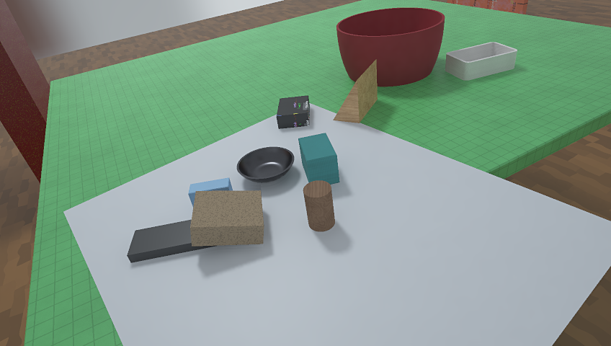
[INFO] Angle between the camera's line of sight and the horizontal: 34°
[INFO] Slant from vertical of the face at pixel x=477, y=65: 1°
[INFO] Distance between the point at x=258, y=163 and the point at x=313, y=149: 0.10 m
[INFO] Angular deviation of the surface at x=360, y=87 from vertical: 0°
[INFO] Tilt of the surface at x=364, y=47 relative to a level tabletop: 87°
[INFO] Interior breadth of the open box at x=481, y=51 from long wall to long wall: 0.06 m
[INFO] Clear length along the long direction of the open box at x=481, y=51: 0.11 m
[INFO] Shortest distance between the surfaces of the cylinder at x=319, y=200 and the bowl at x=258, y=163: 0.08 m
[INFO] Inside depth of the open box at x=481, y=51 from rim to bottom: 0.03 m
